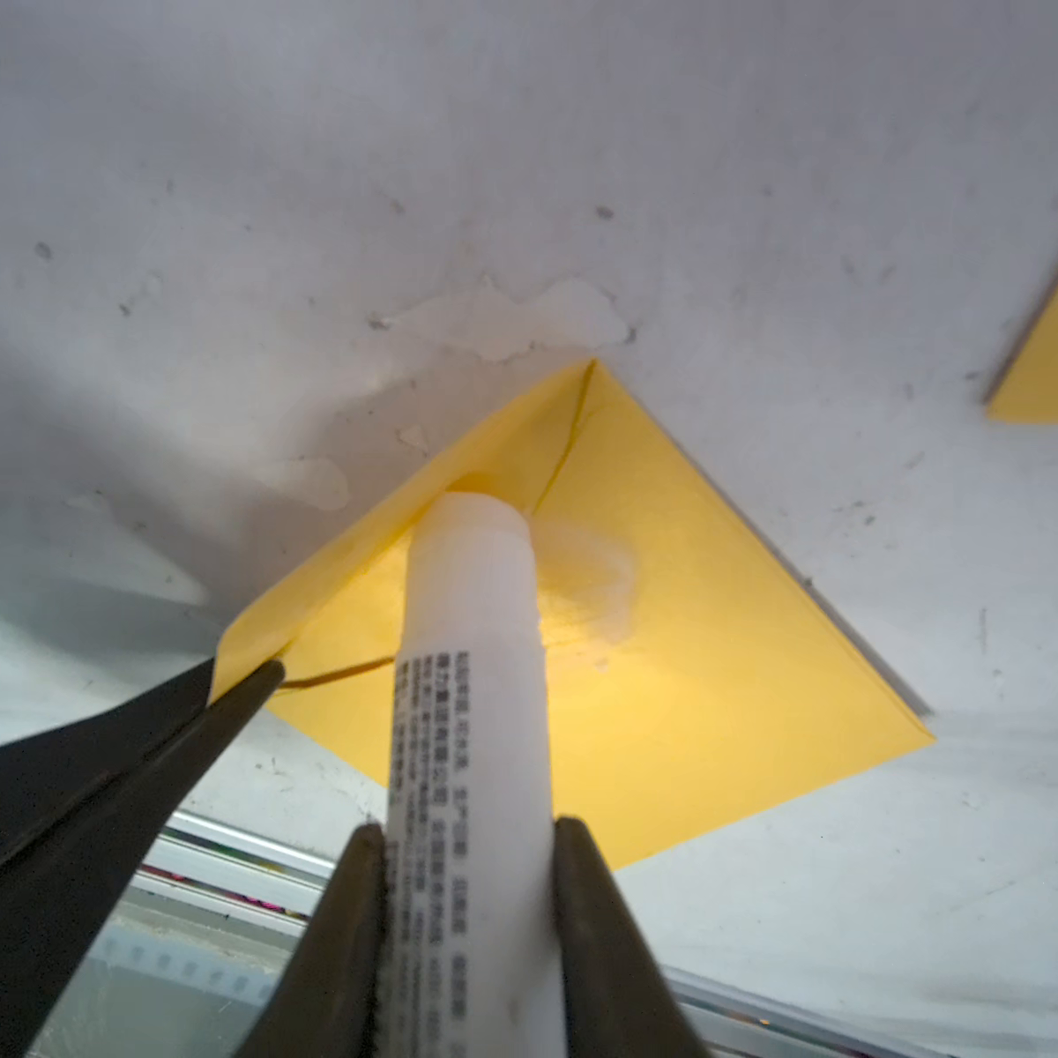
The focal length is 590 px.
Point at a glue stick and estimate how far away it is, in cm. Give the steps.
Location: (471, 697)
Edge pixels: (390, 775), (549, 775)
Span in pixels = 549 − 390 = 159 px
Physical span ≈ 2.3 cm
Depth = focal length × physical span ÷ span in pixels = 590 × 2.3 ÷ 159 = 8.5 cm
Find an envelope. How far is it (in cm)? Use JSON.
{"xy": [680, 697], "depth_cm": 13.1}
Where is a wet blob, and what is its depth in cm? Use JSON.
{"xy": [589, 568], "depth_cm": 11.4}
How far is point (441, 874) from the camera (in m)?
0.08
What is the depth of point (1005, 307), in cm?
8.3
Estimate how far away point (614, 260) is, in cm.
8.4
